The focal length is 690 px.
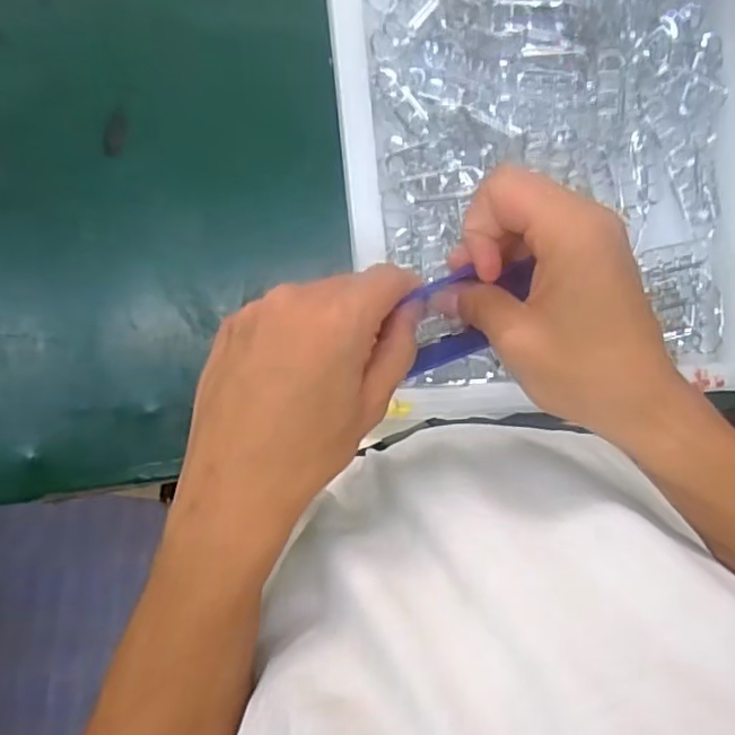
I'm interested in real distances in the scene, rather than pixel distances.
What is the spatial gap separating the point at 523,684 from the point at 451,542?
0.286 ft

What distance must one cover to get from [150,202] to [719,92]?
1.328 feet

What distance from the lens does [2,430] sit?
524mm

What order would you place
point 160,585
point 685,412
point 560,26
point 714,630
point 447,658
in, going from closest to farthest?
point 714,630
point 447,658
point 685,412
point 160,585
point 560,26

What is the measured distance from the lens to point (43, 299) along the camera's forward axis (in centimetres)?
51.3

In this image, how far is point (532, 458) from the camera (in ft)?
1.14

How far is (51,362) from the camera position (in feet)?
1.70

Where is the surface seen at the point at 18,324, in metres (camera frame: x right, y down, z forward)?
(-0.235, -0.027, 0.513)

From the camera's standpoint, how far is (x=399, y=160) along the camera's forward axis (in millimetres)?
480

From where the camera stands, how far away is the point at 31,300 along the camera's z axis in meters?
0.51

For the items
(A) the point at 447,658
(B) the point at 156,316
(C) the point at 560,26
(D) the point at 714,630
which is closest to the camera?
(D) the point at 714,630

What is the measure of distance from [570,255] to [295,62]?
12.98 inches

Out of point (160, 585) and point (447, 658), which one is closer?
point (447, 658)

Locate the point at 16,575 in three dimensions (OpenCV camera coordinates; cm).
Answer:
(-51.7, 31.3, 109.0)

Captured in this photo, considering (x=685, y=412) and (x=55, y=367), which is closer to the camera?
(x=685, y=412)

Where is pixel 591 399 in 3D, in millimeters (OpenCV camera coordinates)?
(91, 13, 272)

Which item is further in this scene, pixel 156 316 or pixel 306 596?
pixel 156 316

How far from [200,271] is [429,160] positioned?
184 mm

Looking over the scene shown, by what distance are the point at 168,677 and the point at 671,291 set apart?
1.344 ft

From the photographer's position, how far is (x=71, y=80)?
51.0cm

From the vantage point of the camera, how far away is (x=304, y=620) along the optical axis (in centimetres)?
32.3

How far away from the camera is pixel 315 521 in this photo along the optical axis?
0.35m

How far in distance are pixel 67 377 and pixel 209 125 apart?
203mm
